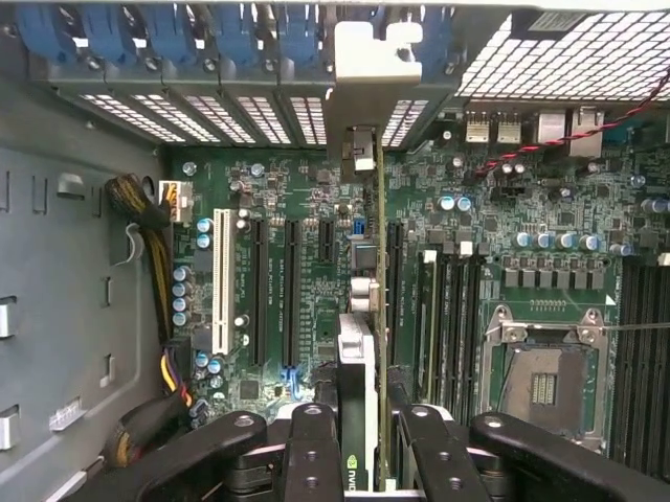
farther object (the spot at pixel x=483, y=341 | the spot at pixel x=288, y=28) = the spot at pixel x=483, y=341
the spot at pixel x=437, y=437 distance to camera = 9.3 centimetres
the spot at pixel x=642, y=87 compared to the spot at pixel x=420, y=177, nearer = the spot at pixel x=642, y=87
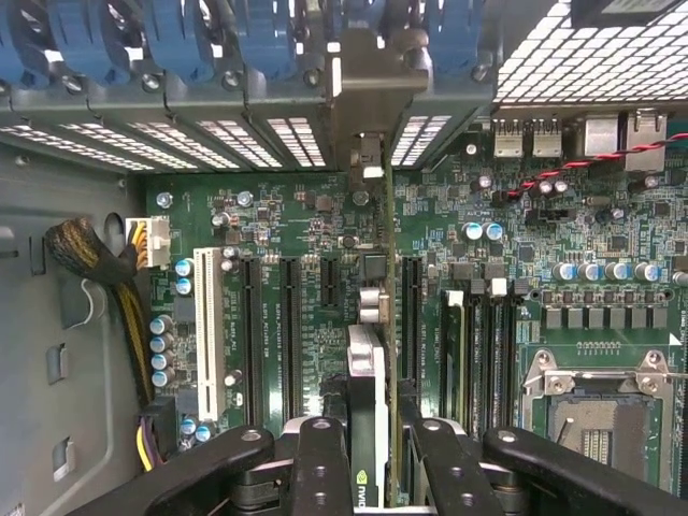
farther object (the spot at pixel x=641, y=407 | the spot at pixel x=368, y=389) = the spot at pixel x=641, y=407
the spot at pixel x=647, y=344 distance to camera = 21.3 centimetres
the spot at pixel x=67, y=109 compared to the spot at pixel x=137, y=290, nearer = the spot at pixel x=67, y=109
